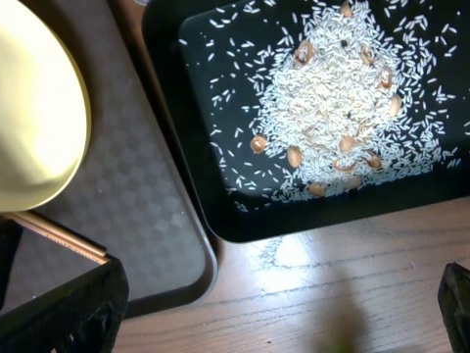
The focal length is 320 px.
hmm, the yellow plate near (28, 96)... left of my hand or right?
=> Left.
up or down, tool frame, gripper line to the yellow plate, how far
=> Up by 2.1 centimeters.
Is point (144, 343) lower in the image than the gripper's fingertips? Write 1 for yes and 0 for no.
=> 1.
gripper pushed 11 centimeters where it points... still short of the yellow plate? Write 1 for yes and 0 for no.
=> 1
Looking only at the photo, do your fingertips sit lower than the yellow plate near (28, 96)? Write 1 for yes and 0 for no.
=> 1.
